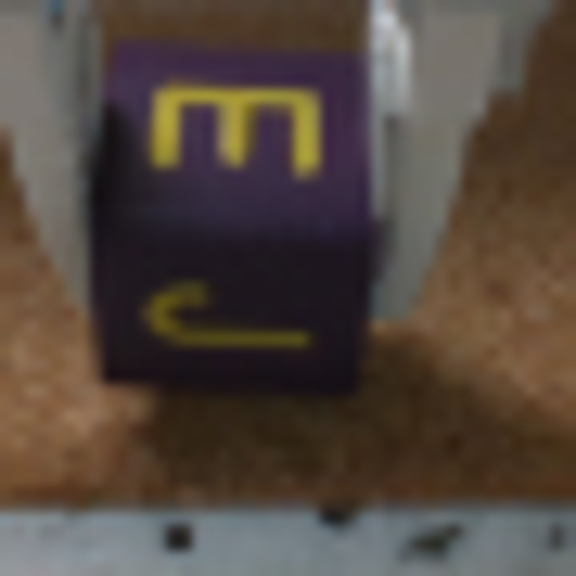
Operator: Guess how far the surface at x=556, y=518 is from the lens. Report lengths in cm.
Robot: Maybe 18.2 centimetres.
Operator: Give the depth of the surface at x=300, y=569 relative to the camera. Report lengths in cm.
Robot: 18.3 centimetres.
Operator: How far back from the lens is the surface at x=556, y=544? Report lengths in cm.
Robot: About 18.3 centimetres from the camera.
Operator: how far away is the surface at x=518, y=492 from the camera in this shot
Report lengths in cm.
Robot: Roughly 18.2 centimetres.
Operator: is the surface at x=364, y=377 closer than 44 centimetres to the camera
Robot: Yes
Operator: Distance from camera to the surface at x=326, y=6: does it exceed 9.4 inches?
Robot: Yes
